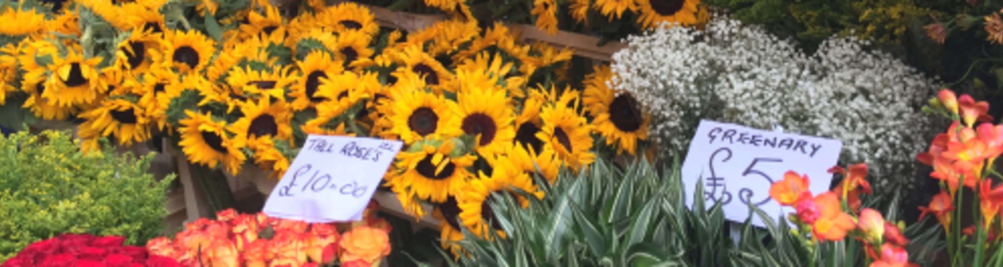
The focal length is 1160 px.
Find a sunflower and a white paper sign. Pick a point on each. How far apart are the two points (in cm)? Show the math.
Sunflower: at (614, 111), depth ≈ 232.6 cm
White paper sign: at (752, 167), depth ≈ 189.2 cm
Difference in the image plane ≈ 20.8 cm
Depth difference = 232.6 − 189.2 = 43.4 cm
Straight-line distance = √(difference in the image plane² + depth difference²) = √(20.8² + 43.4²) = 48.1 cm
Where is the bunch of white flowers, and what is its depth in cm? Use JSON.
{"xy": [778, 91], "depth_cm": 199.4}
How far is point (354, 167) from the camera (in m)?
2.082
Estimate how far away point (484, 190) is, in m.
2.022
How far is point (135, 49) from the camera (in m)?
2.595
